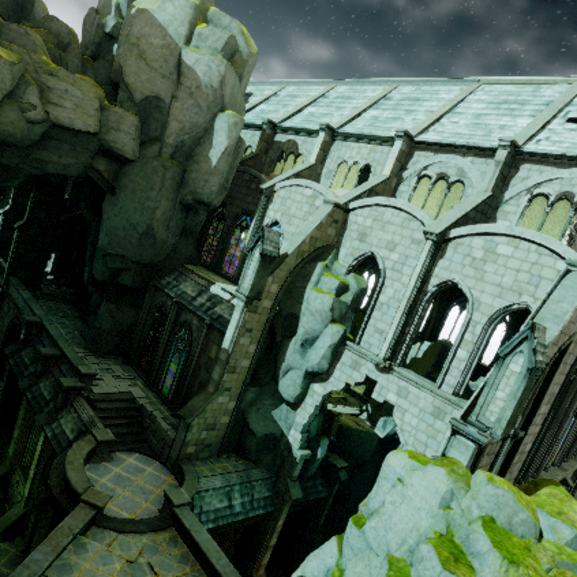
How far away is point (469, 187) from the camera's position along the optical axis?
75.8 feet

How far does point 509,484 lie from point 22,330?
29077 mm

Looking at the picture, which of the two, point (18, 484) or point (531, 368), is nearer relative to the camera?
point (531, 368)

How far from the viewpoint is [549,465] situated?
2356 cm

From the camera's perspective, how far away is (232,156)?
2744 cm

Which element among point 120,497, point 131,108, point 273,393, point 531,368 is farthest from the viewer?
point 131,108

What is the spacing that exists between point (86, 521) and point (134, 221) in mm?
16383

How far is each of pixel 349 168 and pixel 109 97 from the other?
1667 cm

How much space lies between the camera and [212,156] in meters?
25.9

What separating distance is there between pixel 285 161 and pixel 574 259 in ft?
70.9

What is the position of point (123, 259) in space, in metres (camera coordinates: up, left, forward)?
(1.76, 10.34, 26.85)

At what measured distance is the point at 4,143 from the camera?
67.7 ft

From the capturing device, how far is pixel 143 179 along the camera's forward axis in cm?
2528

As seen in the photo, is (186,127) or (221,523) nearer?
(221,523)

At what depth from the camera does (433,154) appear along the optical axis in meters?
24.8

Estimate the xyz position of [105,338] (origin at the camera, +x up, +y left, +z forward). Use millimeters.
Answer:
(-3345, 12099, 28090)

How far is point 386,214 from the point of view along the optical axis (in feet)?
72.5

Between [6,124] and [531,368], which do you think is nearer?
[531,368]

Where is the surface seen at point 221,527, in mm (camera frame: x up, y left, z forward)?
(-11630, 3289, 20565)

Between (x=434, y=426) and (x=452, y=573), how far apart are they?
8166 mm

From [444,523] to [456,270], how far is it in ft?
34.9

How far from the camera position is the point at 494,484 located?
12.1 metres

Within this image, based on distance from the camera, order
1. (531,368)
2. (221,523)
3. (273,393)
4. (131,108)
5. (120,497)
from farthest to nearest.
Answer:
(131,108)
(273,393)
(221,523)
(120,497)
(531,368)
